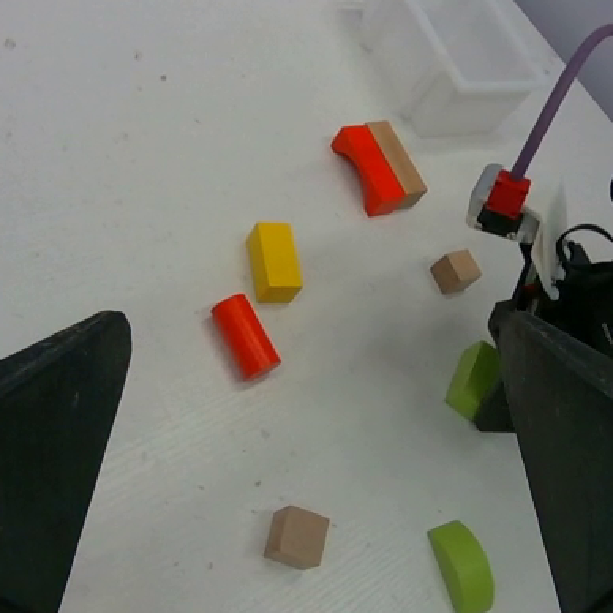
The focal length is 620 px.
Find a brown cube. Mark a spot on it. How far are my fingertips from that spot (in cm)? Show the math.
Where the fingertips would meet: at (307, 355), depth ~ 14.8 cm
Brown cube: at (297, 536), depth ~ 33.0 cm
Forward = object depth - fingertip depth = 33.0 - 14.8 = 18.2 cm
Right of the fingertips ~ -1.6 cm
Down from the fingertips ~ 12.8 cm
Distance = sqrt(forward**2 + right**2 + down**2) = sqrt(18.2**2 + (-1.6)**2 + 12.8**2) = 22.3 cm
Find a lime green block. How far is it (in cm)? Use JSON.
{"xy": [471, 379], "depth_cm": 43.9}
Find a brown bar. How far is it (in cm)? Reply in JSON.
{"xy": [397, 161], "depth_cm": 52.7}
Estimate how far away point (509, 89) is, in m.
0.567
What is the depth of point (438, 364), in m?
0.463
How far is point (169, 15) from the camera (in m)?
0.539
